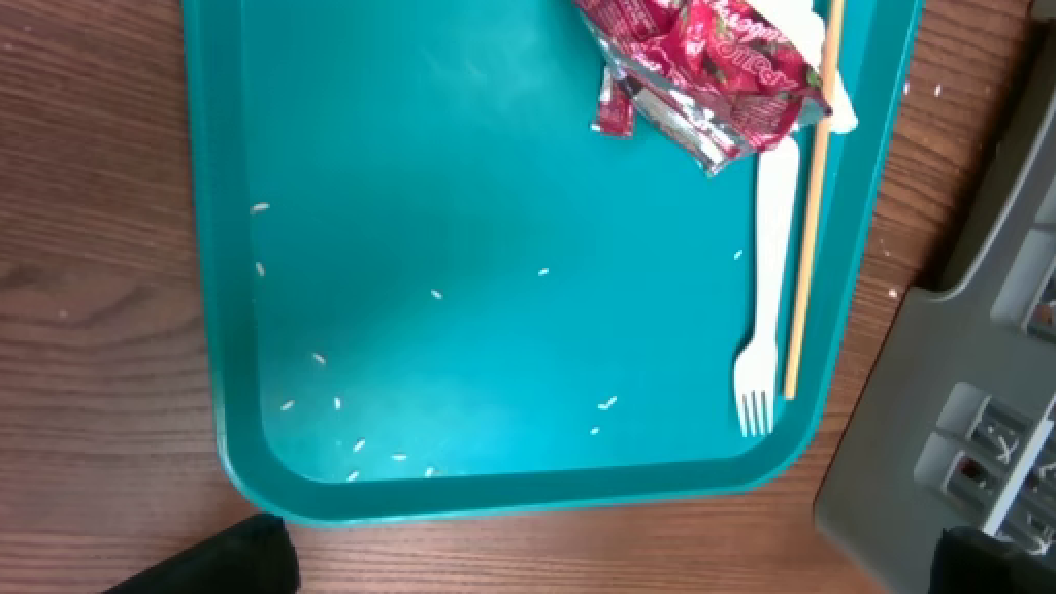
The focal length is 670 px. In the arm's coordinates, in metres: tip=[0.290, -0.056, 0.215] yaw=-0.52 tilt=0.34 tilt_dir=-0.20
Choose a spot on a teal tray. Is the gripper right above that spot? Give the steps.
Teal tray: pixel (394, 64)
Spot straight below the gripper: (452, 227)
Gap right in the picture ≈ -0.018 m
Gap up in the picture ≈ 0.066 m
Picture right, in the arm's axes = (cos(yaw), sin(yaw)) = (cos(-0.52), sin(-0.52)) = (0.868, -0.497)
Picture up, in the arm's axes = (-sin(yaw), cos(yaw)) = (0.497, 0.868)
Move = gap right × picture right + gap up × picture up = -0.018 × (0.868, -0.497) + 0.066 × (0.497, 0.868) = (0.017, 0.066) m
New position = tip + move = (0.290, -0.056) + (0.017, 0.066) = (0.307, 0.010) m
Length of the move = √(0.017² + 0.066²) = 0.068 m
Lined up (within 0.02 m)? 0.068 ≥ 0.02, so no
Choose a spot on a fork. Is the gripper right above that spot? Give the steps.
Fork: pixel (757, 366)
Spot straight below the gripper: (452, 227)
Gap right in the picture ≈ 0.155 m
Gap up in the picture ≈ -0.085 m
Picture right, in the arm's axes = (cos(yaw), sin(yaw)) = (cos(-0.52), sin(-0.52)) = (0.868, -0.497)
Picture up, in the arm's axes = (-sin(yaw), cos(yaw)) = (0.497, 0.868)
Move = gap right × picture right + gap up × picture up = 0.155 × (0.868, -0.497) + (-0.085) × (0.497, 0.868) = (0.092, -0.151) m
New position = tip + move = (0.290, -0.056) + (0.092, -0.151) = (0.382, -0.207) m
Length of the move = √(0.092² + (-0.151)²) = 0.177 m
Lined up (within 0.02 m)? 0.177 ≥ 0.02, so no
